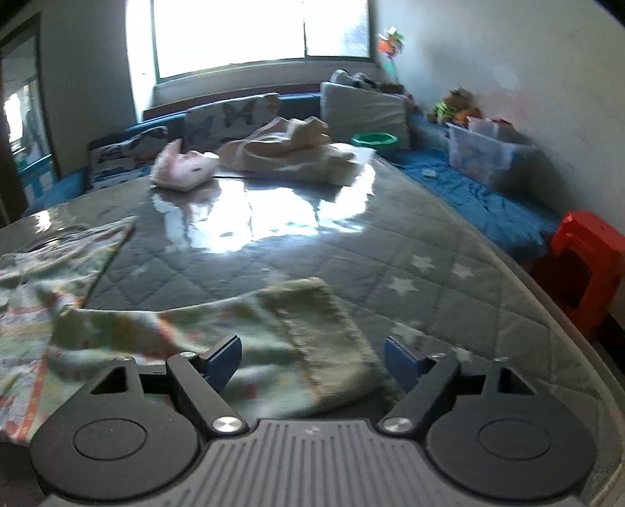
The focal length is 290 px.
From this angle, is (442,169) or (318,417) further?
(442,169)

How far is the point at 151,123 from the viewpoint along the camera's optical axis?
1.511 m

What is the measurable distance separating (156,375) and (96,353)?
0.141 meters

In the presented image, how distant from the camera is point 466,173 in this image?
1.239 meters

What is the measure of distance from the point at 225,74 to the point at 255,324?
2.558 m

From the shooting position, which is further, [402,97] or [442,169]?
[402,97]

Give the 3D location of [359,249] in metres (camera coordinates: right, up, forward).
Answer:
(0.043, 0.020, 0.264)

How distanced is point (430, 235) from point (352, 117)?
1.663 m

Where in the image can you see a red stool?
[577, 273]

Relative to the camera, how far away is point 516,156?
3.207ft

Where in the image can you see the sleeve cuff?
(324, 343)

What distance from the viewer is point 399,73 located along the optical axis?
1904 millimetres

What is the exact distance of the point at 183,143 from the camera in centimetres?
156.9

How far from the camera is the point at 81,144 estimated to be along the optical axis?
4.798 feet

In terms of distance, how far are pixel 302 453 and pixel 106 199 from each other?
0.596 m

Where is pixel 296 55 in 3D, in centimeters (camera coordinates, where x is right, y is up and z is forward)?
(-13.9, 196.3, 211.0)

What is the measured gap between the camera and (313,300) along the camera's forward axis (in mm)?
199

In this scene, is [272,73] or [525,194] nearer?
[525,194]

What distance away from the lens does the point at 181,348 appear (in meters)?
0.172
